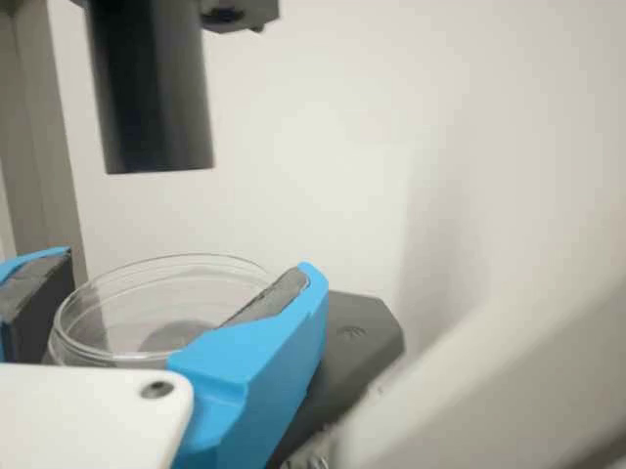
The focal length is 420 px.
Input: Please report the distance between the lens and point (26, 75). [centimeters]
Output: Its depth is about 26.5 cm.
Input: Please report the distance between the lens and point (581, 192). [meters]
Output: I'd estimate 0.277 m.
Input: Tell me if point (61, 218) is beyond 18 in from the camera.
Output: No
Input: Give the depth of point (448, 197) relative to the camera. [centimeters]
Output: Somewhere near 29.9 cm.
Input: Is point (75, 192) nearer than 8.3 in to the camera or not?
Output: No
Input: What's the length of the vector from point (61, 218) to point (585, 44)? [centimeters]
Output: I'd say 35.3 cm.
